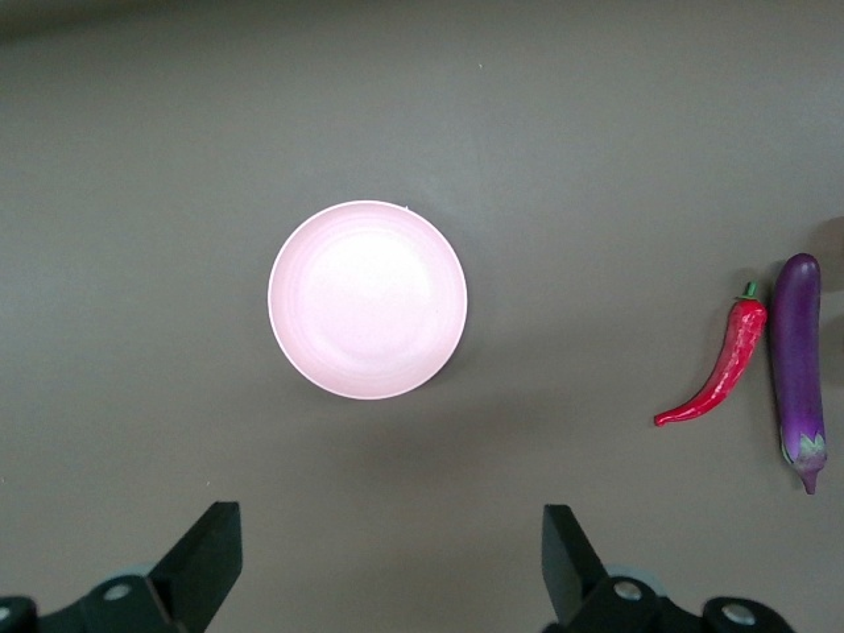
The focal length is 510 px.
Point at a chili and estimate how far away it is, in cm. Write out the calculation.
Location: (718, 372)
Edge pixels: (681, 421), (763, 304)
Apparent span = √((763 − 681)² + (421 − 304)²) = 143 px
Real span ≈ 14.4 cm
Depth = focal length × real span ÷ apparent span = 510 × 14.4 ÷ 143 = 51.4 cm
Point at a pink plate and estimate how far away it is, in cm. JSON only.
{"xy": [368, 300], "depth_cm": 52.4}
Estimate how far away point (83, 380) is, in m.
0.543
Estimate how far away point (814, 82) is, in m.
0.506
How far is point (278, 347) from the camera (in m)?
0.537
